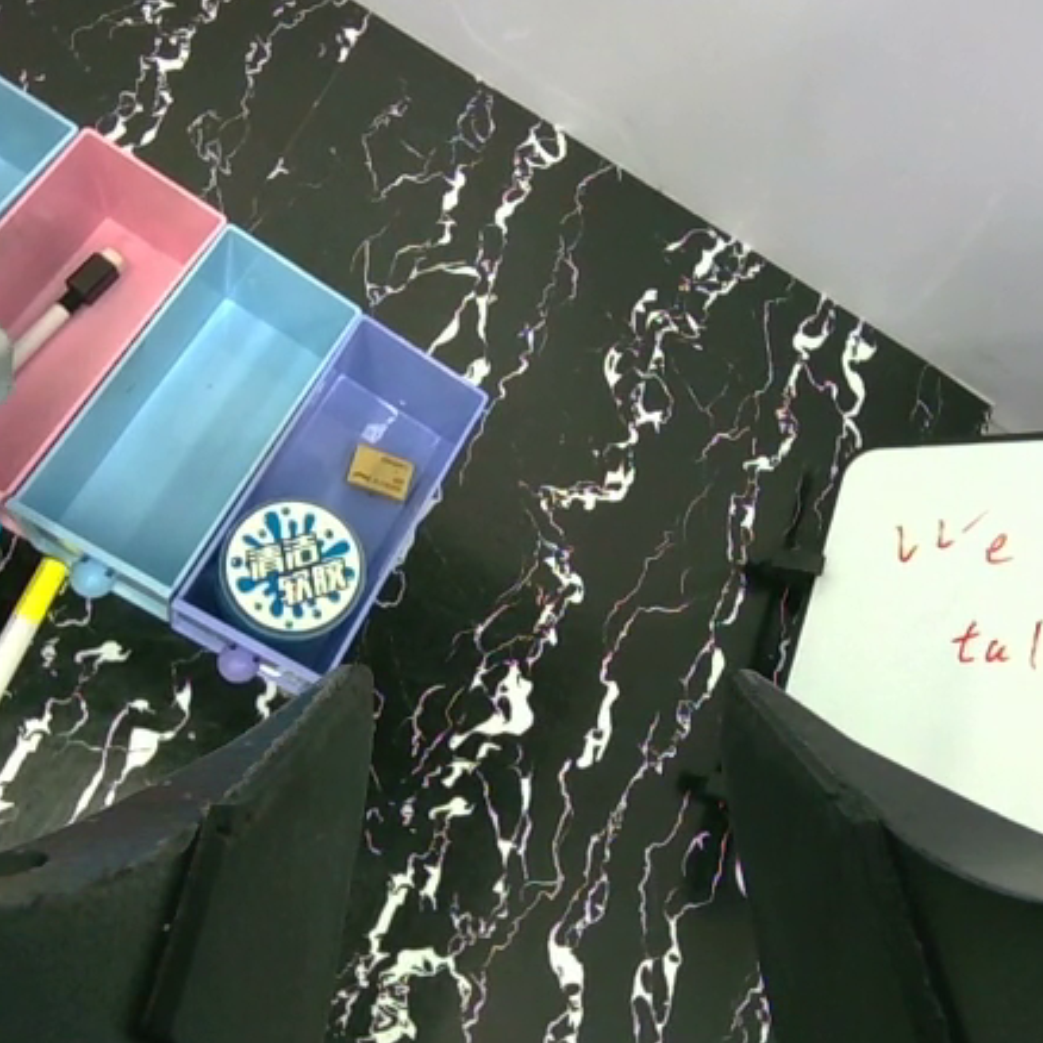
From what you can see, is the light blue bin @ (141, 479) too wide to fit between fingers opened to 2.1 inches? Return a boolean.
True
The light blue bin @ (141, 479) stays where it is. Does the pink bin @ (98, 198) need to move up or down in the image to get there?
down
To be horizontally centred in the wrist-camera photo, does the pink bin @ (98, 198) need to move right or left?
right
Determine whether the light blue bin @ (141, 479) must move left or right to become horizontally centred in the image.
right
